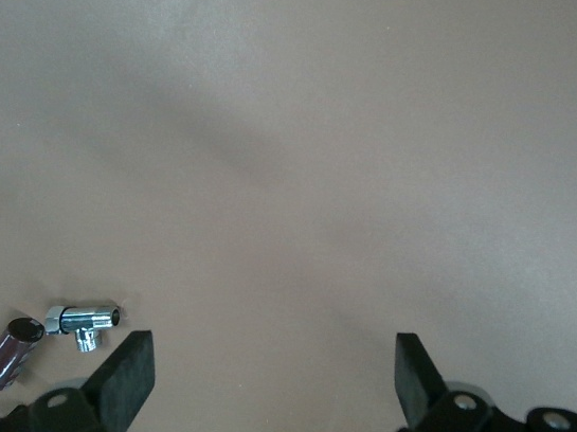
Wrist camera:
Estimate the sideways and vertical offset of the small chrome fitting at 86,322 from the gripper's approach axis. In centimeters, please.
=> You'd move 17.4 centimeters to the left and 6.0 centimeters down.
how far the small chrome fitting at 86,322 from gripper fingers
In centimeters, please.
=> It's 26.0 centimeters.
